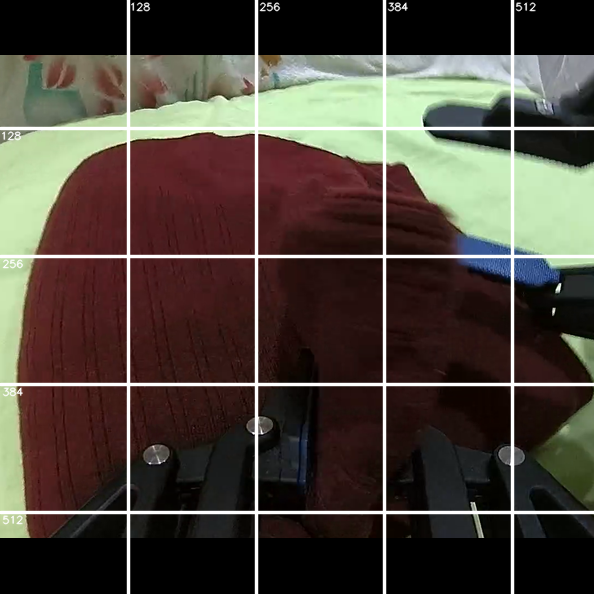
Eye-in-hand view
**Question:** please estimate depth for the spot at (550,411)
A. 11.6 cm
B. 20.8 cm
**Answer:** A

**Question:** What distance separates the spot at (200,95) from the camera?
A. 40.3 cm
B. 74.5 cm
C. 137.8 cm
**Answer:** A

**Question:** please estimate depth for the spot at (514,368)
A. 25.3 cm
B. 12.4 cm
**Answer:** B

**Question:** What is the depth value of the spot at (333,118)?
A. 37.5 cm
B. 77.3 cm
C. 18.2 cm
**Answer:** A

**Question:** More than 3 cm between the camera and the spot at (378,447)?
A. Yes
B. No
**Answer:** A

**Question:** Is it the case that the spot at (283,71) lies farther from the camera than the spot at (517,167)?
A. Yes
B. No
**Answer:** A

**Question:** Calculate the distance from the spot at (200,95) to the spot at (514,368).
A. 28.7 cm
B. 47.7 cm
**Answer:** B

